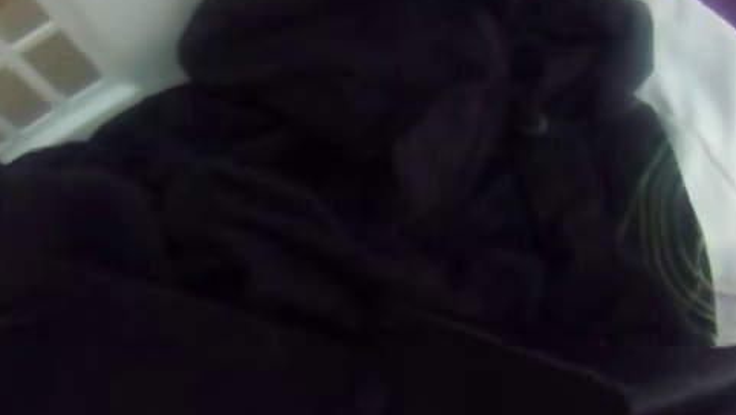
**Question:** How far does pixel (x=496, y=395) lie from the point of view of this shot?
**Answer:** About 8 cm

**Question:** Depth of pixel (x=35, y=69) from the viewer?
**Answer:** About 13 cm

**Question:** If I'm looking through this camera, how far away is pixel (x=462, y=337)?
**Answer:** About 8 cm

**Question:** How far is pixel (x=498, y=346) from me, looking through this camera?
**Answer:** About 7 cm

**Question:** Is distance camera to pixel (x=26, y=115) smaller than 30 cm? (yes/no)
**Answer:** Yes

